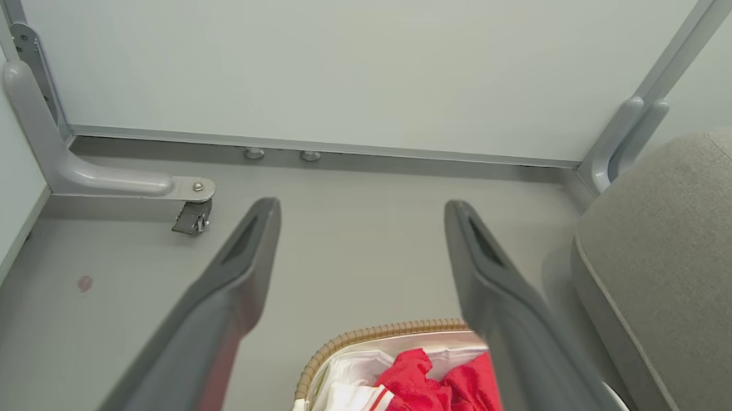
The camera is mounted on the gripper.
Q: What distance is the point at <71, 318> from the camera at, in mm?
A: 486
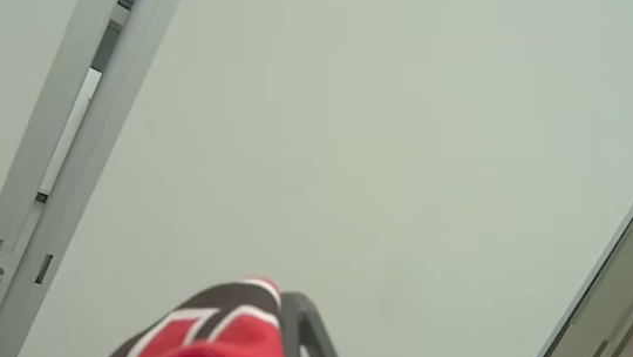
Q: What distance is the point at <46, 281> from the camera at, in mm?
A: 588
